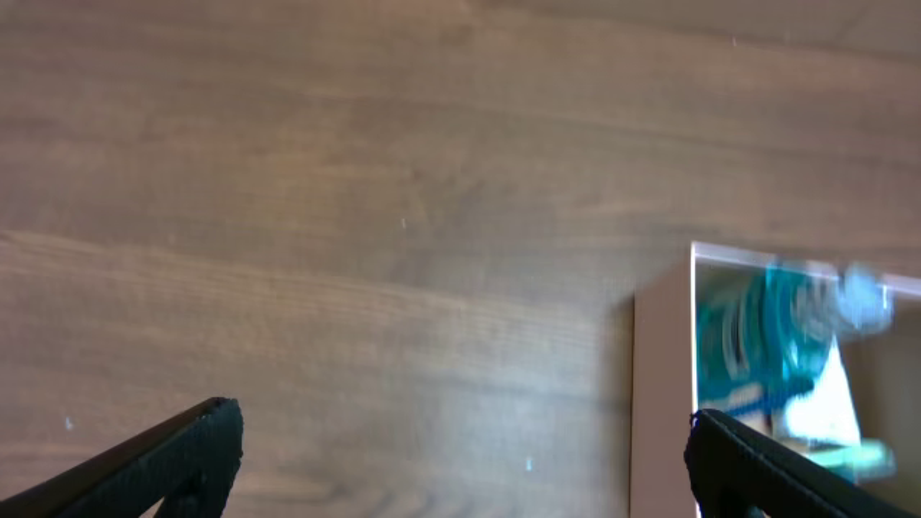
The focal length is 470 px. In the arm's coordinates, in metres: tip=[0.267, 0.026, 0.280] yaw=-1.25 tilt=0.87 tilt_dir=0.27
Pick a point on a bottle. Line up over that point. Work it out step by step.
Bottle: pixel (772, 323)
Going straight down, the gripper lands at: (435, 452)
Error right in the image ~ 0.201 m
Error up in the image ~ 0.072 m
Image right, in the arm's axes = (cos(yaw), sin(yaw)) = (cos(-1.25), sin(-1.25)) = (0.315, -0.949)
Image up, in the arm's axes = (-sin(yaw), cos(yaw)) = (0.949, 0.315)
Move = error right * image right + error up * image up = 0.201 * (0.315, -0.949) + 0.072 * (0.949, 0.315) = (0.132, -0.168) m
New position = tip + move = (0.267, 0.026) + (0.132, -0.168) = (0.399, -0.142) m
Length of the move = sqrt(0.132**2 + (-0.168)**2) = 0.214 m
Lined up before moving (within 0.02 m)? 0.214 >= 0.02, so no
